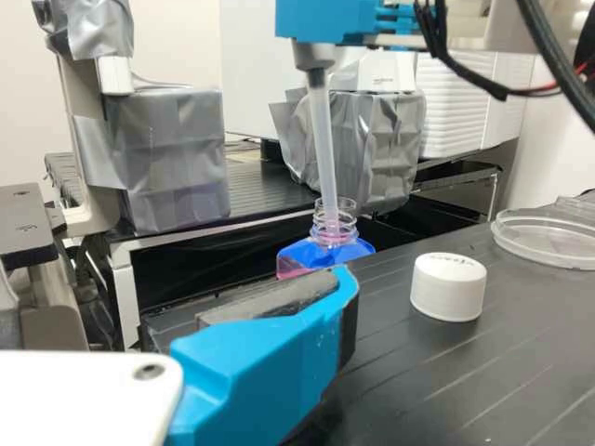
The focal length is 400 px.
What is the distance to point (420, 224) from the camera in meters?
0.775

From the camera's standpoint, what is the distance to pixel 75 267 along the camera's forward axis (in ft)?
1.313

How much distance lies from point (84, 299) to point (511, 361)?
343mm

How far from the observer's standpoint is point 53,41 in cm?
28.4

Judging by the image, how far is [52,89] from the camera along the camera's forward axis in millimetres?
822

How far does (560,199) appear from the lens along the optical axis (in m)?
0.378

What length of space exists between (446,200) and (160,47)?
697mm

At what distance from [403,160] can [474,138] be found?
0.457 ft

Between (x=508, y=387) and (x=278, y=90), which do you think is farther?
(x=278, y=90)

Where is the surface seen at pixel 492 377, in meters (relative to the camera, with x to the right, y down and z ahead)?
(0.087, 0.069, 0.182)

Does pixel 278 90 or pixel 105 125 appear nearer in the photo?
pixel 105 125

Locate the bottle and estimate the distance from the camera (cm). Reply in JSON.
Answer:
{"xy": [324, 250], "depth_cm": 31.7}

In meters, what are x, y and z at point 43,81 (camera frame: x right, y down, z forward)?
(-0.502, -0.282, 0.811)

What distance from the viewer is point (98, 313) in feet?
1.268

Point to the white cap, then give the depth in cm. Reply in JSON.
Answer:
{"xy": [450, 286], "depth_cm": 21.9}

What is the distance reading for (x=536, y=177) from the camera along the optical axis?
0.687m

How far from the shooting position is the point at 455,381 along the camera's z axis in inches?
7.06

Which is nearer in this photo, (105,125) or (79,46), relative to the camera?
(79,46)

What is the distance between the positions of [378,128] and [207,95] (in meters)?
0.171
